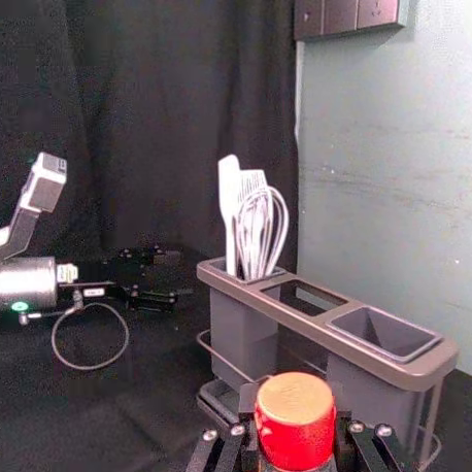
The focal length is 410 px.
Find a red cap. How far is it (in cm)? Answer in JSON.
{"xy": [294, 409], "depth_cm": 13.0}
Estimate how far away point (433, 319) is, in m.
0.85
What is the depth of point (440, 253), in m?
0.81
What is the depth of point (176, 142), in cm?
91.1
